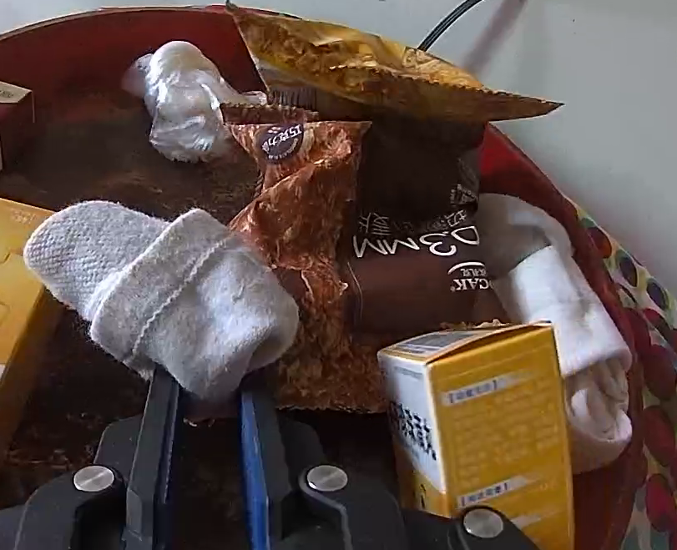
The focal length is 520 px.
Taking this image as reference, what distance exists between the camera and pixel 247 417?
0.097 meters

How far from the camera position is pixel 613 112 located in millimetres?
284

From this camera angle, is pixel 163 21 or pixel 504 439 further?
pixel 163 21

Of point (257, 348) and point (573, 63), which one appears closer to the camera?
point (257, 348)

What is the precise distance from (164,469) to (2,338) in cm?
6.8

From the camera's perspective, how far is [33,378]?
0.127 m

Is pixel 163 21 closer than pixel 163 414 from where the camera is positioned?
No

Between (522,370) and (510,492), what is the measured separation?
1.04 inches

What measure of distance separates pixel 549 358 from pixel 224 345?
71 millimetres

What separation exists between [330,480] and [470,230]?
121mm

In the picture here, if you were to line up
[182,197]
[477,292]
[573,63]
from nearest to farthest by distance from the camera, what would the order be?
[477,292] → [182,197] → [573,63]

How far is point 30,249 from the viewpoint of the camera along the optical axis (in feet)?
0.355

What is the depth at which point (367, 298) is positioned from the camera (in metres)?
0.154

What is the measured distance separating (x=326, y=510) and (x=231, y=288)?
0.181ft

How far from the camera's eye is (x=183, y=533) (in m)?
0.130

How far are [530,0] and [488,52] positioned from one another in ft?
0.154

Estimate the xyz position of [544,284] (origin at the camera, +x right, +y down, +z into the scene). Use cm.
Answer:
(7.4, 0.4, 17.2)

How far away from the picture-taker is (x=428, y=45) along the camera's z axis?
1.029 feet

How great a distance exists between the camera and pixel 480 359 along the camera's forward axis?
10.3cm

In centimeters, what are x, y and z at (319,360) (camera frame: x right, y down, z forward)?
(-0.5, 2.4, 14.3)

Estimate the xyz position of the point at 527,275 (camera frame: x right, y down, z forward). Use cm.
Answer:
(6.8, 0.1, 17.5)

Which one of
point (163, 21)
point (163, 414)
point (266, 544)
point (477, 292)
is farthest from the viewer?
point (163, 21)

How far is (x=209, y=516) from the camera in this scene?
5.36 inches
